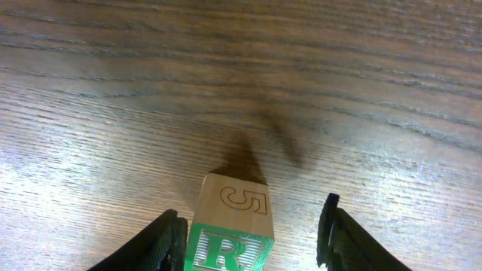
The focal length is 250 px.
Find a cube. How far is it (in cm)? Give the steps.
Position in the image: (231, 235)
Edge pixels: (193, 220), (273, 236)
Size in pixels = √((273 - 193)² + (236 - 220)²) = 82 px
Physical size ≈ 3.0 cm
Distance from the camera = focal length · physical size / size in pixels = 250 · 3.0 / 82 = 9.1 cm
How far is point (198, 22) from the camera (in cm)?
8.4
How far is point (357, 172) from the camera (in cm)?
10.7
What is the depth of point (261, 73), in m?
0.091
